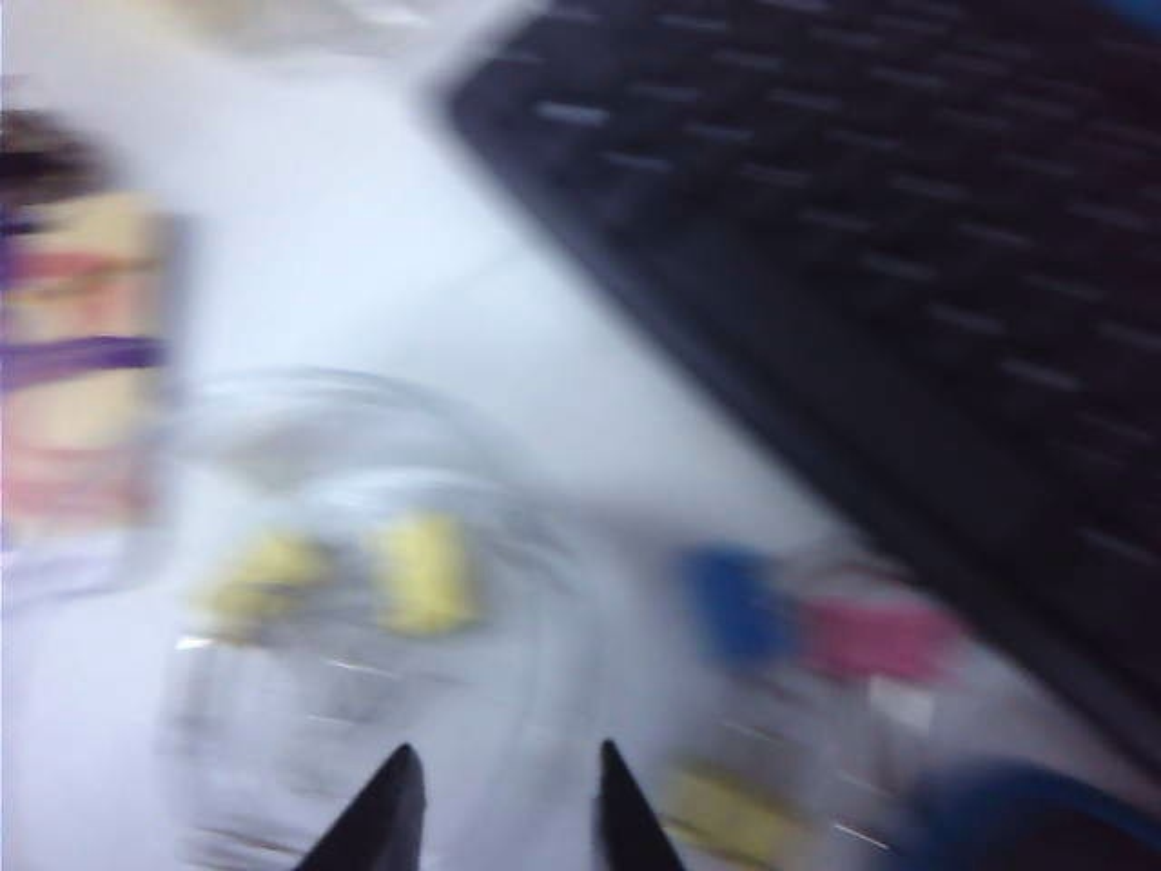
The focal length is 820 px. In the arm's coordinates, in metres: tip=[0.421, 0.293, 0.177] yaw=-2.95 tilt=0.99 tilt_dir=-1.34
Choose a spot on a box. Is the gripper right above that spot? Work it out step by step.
Box: pixel (363, 599)
Spot straight below the gripper: (571, 783)
Offset right in the picture ~ -0.050 m
Offset up in the picture ~ 0.038 m
Picture right, in the arm's axes = (cos(yaw), sin(yaw)) = (cos(-2.95), sin(-2.95)) = (-0.982, -0.190)
Picture up, in the arm's axes = (-sin(yaw), cos(yaw)) = (0.190, -0.982)
Move = offset right * picture right + offset up * picture up = -0.050 * (-0.982, -0.190) + 0.038 * (0.190, -0.982) = (0.056, -0.028) m
Target = tip + move = (0.421, 0.293) + (0.056, -0.028) = (0.477, 0.265) m
Distance to move = sqrt(0.056**2 + (-0.028)**2) = 0.063 m
Lined up (within 0.02 m)? 0.063 >= 0.02, so no
